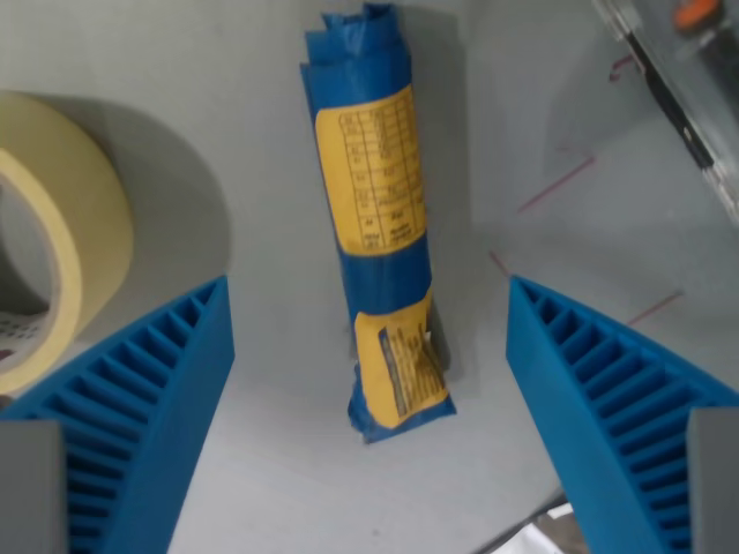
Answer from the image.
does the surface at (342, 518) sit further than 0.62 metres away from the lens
No.
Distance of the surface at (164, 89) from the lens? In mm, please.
244 millimetres.
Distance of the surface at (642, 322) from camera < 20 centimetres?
No.
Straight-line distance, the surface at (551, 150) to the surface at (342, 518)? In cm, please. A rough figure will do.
18 centimetres.
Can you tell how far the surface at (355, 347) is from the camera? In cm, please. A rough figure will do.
28 centimetres.
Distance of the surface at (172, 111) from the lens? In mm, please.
247 millimetres.
